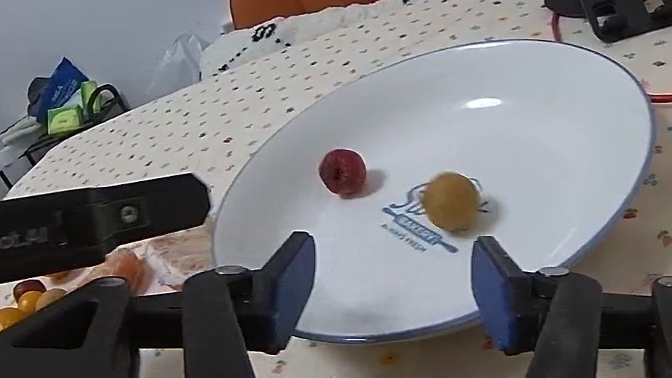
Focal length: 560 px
nearer item, the small red fruit at <343, 171> vs the brownish fruit at <450, 200>: The brownish fruit
